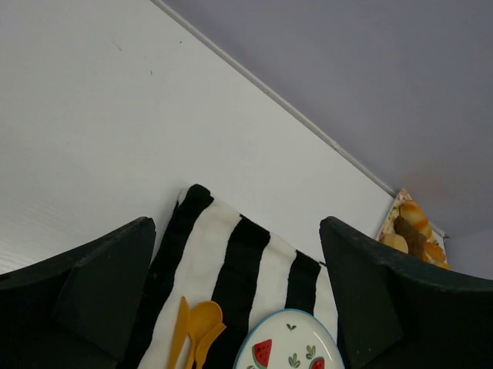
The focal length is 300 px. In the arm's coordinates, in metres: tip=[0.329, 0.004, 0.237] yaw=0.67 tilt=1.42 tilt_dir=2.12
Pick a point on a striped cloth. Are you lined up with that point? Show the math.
Striped cloth: pixel (232, 246)
Spot straight below the gripper: (115, 286)
Offset right in the picture ≈ 0.136 m
Offset up in the picture ≈ 0.066 m
Picture right, in the arm's axes = (cos(yaw), sin(yaw)) = (cos(0.67), sin(0.67)) = (0.784, 0.621)
Picture up, in the arm's axes = (-sin(yaw), cos(yaw)) = (-0.621, 0.784)
Move = offset right · picture right + offset up · picture up = 0.136 · (0.784, 0.621) + 0.066 · (-0.621, 0.784) = (0.066, 0.136) m
Target = tip + move = (0.329, 0.004) + (0.066, 0.136) = (0.395, 0.140) m
Length of the move = √(0.066² + 0.136²) = 0.151 m
Lined up (within 0.02 m)? 0.151 ≥ 0.02, so no
